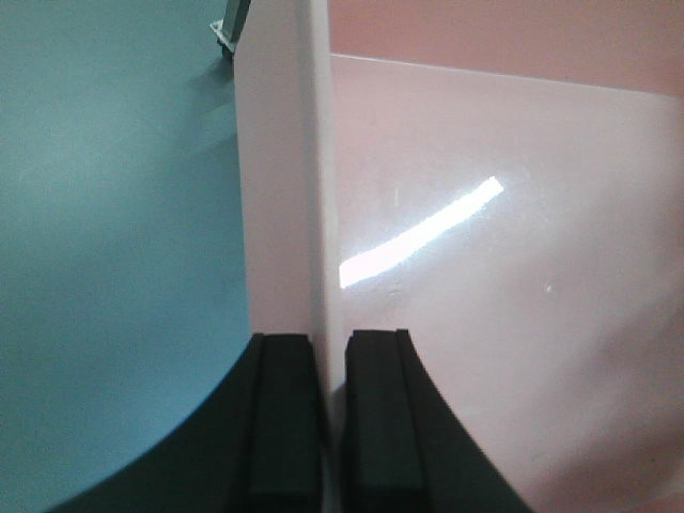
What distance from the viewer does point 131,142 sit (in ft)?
4.248

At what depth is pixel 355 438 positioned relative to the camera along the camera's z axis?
0.254ft

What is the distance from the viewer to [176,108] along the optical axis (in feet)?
4.517

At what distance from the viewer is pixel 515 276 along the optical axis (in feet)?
0.825

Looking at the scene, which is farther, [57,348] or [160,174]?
[160,174]

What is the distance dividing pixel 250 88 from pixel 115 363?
105.5 centimetres

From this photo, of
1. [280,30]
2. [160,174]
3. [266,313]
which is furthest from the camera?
[160,174]

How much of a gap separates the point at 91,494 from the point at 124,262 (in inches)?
46.10

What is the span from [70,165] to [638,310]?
1.231 meters

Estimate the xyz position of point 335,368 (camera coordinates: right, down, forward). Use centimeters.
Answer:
(0.1, 2.4, 9.5)

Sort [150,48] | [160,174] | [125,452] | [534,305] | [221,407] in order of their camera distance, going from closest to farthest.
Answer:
[221,407] < [534,305] < [125,452] < [160,174] < [150,48]

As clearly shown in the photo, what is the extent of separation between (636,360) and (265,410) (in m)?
0.240

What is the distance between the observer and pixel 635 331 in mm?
266

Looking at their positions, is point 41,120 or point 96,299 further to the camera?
point 41,120

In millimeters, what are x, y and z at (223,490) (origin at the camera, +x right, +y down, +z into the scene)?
(-12, 30, 62)

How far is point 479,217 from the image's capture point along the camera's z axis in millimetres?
249

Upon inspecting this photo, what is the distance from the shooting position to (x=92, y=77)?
1.339 meters

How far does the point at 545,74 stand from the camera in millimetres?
264

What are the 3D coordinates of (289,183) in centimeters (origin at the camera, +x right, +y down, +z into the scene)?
(-1.0, -1.2, 12.7)

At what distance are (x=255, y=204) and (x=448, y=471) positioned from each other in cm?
12.4

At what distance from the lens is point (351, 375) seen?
3.63 inches

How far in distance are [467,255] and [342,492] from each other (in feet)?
0.574

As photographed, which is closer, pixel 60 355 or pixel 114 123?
pixel 60 355
